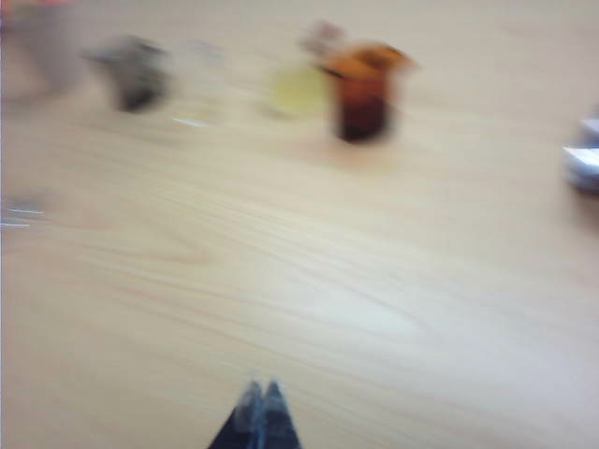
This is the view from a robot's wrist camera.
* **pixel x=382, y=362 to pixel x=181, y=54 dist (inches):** 20.0
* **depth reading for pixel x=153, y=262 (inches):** 11.4
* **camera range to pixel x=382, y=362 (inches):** 8.3
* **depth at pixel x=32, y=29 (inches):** 18.6
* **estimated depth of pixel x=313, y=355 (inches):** 8.7
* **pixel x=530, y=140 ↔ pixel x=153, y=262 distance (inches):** 11.3
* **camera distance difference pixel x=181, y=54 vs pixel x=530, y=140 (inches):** 9.9
